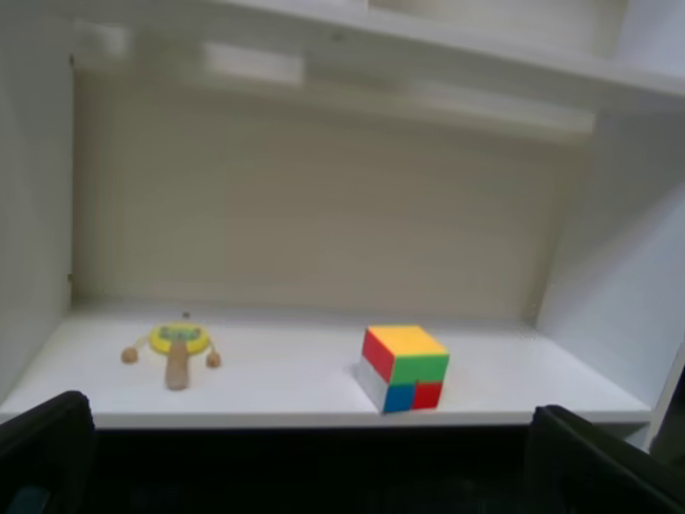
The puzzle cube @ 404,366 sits 13.9 in from the camera.
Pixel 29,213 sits 12.5 in from the camera.
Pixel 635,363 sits 19.0 in from the camera.
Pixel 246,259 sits 19.8 in from the camera.
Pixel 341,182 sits 20.0 in from the camera.
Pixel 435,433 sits 19.8 in from the camera.
